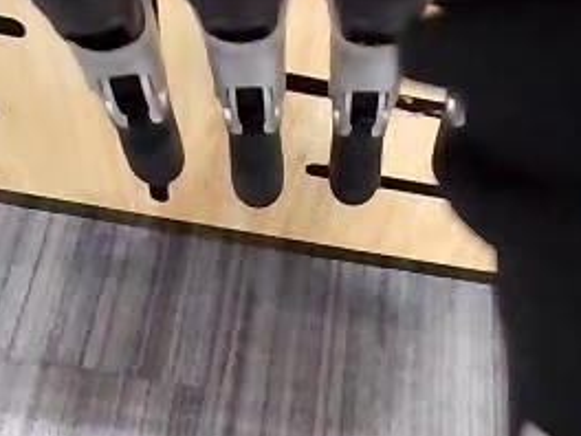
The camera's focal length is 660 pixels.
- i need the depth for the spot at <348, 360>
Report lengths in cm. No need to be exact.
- 63 cm
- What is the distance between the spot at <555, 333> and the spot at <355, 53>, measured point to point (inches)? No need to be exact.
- 4 in
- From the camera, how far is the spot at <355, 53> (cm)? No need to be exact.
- 15 cm
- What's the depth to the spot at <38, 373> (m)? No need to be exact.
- 0.59 m
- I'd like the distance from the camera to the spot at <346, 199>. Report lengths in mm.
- 199 mm
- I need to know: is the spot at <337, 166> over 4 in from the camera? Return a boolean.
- true
